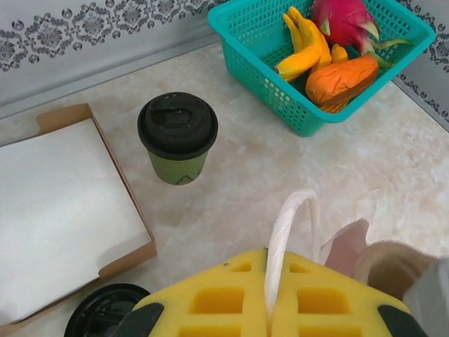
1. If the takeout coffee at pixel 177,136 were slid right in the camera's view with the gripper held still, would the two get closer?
Yes.
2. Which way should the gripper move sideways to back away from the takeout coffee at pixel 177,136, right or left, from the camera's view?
Right.
